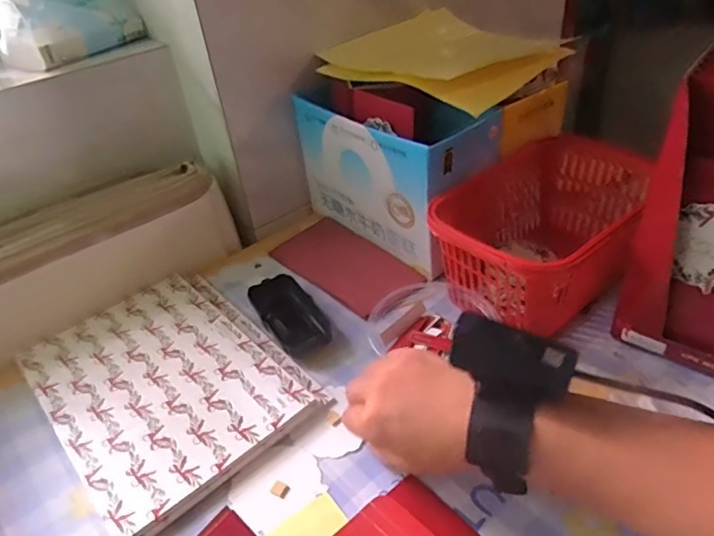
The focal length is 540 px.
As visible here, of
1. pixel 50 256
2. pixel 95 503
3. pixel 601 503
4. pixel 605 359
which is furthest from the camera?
pixel 50 256

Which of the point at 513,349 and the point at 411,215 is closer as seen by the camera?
the point at 513,349

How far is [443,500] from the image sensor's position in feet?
1.29

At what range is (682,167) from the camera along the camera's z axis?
376 mm

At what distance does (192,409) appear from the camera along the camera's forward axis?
464 millimetres

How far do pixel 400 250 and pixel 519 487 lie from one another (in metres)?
0.33

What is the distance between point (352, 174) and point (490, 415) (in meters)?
0.36

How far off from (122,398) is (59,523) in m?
0.11

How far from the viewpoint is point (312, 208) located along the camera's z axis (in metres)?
0.73

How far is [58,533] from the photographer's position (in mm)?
399

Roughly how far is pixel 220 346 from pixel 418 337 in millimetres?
189

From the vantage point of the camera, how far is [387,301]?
1.702 feet

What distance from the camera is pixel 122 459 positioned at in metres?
0.43

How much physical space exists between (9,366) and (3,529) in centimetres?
17.4

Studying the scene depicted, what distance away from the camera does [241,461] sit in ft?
1.39

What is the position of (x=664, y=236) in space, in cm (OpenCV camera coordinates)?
(23.8, -2.5, 41.4)

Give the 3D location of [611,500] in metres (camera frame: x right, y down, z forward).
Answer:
(0.142, 0.130, 0.299)

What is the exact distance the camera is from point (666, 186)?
0.40 metres

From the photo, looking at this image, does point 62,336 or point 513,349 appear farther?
point 62,336

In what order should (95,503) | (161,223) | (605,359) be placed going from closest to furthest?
(95,503) < (605,359) < (161,223)

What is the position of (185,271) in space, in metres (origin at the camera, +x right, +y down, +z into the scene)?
(-0.201, 0.004, 0.635)

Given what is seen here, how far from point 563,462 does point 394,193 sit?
327mm

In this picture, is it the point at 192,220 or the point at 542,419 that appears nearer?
the point at 542,419
